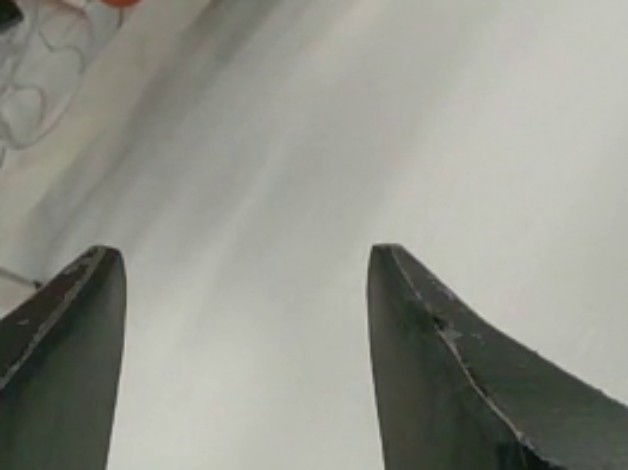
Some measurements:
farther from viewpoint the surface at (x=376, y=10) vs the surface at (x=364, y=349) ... surface at (x=376, y=10)
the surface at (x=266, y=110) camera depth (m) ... 0.485
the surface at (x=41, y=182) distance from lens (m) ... 0.492
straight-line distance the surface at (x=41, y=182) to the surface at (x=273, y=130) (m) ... 0.128
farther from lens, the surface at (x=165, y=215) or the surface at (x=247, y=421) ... surface at (x=165, y=215)
